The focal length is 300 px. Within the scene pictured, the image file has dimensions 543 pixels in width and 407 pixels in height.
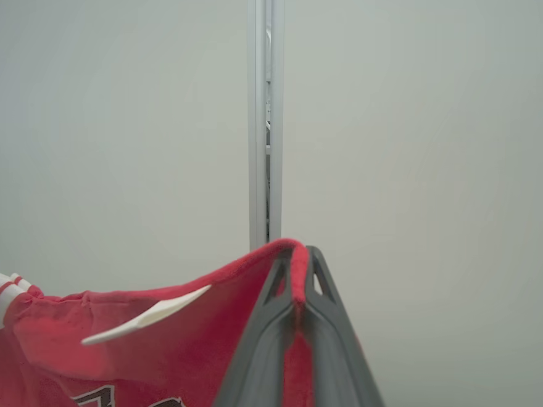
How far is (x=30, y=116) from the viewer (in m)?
0.92

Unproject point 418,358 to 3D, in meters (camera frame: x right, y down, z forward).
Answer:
(0.300, 0.319, 0.579)

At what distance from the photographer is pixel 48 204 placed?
0.92 meters

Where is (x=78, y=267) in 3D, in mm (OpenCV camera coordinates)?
(-556, 187, 898)

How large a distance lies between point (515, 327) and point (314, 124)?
1.808 feet

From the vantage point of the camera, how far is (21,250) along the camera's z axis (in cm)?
98.0

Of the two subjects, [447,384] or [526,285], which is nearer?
[526,285]

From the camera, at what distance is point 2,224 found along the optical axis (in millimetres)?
1003

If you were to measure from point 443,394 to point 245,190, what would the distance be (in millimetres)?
602

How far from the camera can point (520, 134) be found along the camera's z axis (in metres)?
0.50

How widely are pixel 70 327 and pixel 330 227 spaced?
50.6 cm

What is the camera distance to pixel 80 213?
2.887ft

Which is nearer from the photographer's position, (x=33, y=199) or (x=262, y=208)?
(x=262, y=208)

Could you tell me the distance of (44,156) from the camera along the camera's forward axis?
0.91 meters

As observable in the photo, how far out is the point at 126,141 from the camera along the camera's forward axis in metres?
0.81

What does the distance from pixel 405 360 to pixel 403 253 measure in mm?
228

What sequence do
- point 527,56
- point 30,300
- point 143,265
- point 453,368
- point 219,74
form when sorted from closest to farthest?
1. point 30,300
2. point 527,56
3. point 453,368
4. point 219,74
5. point 143,265

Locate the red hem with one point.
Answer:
(296, 262)
